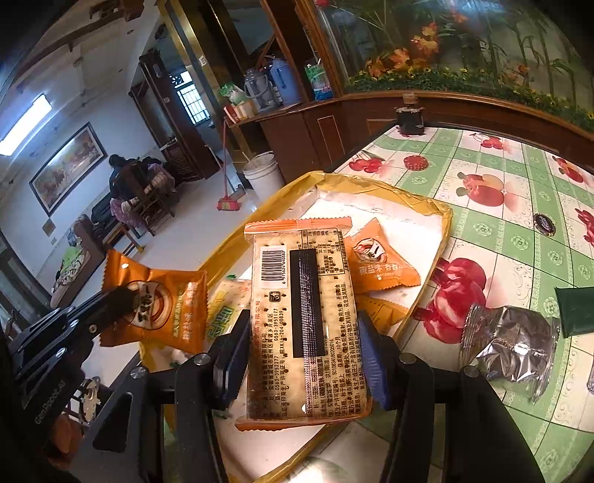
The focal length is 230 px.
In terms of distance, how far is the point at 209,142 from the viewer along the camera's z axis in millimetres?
3350

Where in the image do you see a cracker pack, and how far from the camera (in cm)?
(297,297), 11.0 cm

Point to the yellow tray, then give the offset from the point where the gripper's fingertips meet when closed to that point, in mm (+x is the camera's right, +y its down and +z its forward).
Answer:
(408, 197), offset (106, -96, 79)

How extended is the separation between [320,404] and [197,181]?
3970 mm

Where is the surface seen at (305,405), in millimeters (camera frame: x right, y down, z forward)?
(1, 64, 83)

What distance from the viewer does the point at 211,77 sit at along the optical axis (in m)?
1.35

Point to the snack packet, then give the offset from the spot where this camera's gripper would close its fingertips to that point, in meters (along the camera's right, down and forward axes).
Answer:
(156, 301), offset (-0.099, -0.006, -0.002)

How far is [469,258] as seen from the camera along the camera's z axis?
175mm

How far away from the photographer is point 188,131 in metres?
2.77

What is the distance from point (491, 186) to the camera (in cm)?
22.3

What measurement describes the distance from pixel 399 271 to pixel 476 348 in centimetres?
9.1

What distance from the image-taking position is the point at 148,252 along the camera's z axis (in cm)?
225.5

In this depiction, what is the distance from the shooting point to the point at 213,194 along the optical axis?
8.582 ft

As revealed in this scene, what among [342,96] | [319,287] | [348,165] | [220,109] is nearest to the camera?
[319,287]

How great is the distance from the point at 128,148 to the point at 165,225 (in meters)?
2.41

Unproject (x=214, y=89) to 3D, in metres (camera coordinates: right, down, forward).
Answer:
(-0.759, -1.414, 1.456)

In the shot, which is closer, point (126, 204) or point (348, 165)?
point (348, 165)

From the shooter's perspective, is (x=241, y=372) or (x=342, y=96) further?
(x=342, y=96)

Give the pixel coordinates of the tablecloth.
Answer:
(520,208)

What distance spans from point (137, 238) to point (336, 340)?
3.60 meters

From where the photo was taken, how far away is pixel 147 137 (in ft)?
10.91

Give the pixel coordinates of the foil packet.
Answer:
(509, 342)
